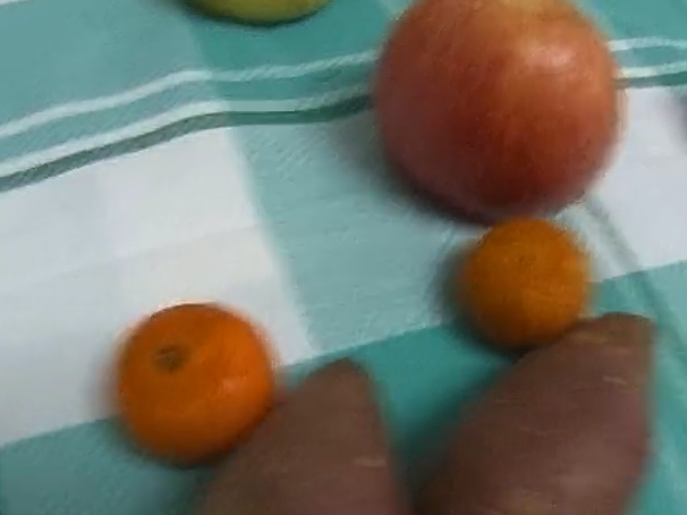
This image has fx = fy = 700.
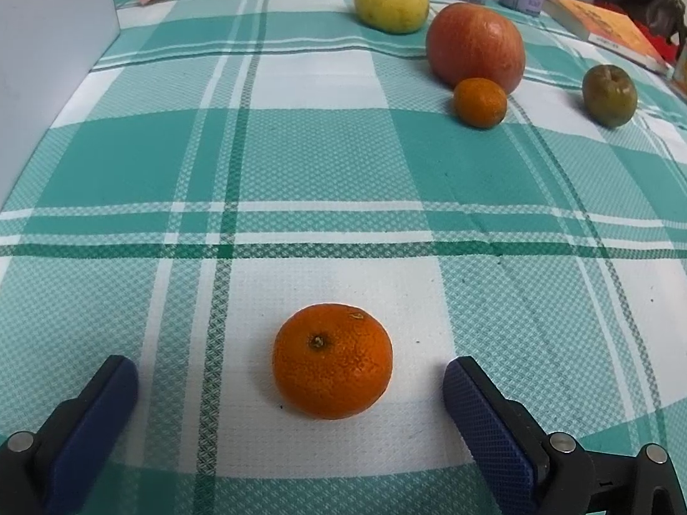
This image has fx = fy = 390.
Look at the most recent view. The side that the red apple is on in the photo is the right.
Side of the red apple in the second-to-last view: right.
